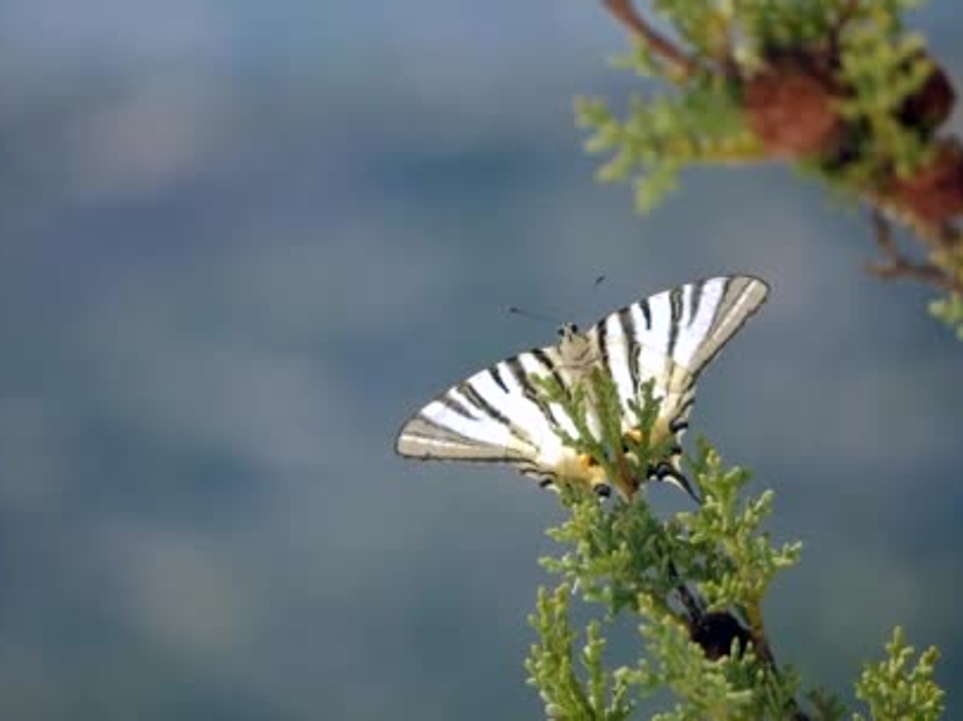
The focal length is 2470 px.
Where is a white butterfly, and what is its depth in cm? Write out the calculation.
Position in the image: (606, 347)
Opposite edges: (397, 451), (767, 290)
Size in pixels = √((767 - 397)² + (451 - 290)²) = 404 px
True size ≈ 7.4 cm
Depth = focal length · true size / size in pixels = 2470 · 7.4 / 404 = 45.2 cm
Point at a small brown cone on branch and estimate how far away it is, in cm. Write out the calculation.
Position in the image: (793, 107)
Opposite edges: (760, 72), (828, 152)
Size in pixels = √((828 - 760)² + (152 - 72)²) = 105 px
True size ≈ 1.4 cm
Depth = focal length · true size / size in pixels = 2470 · 1.4 / 105 = 32.9 cm
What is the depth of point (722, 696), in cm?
38.8
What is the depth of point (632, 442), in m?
0.419
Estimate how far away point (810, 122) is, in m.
0.331
